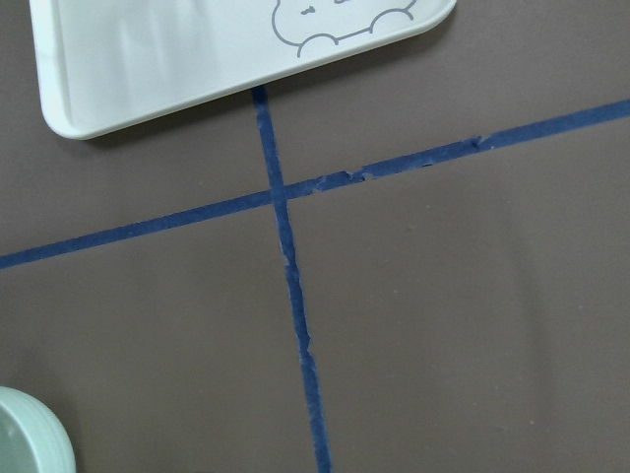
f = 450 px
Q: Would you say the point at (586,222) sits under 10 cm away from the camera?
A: nope
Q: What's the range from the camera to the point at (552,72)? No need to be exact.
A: 27 cm
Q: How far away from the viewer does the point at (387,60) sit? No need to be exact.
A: 30 cm
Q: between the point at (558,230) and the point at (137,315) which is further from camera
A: the point at (137,315)
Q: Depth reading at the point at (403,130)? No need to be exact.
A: 29 cm
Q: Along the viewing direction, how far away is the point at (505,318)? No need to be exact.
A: 27 cm
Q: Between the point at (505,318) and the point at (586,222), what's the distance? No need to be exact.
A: 7 cm
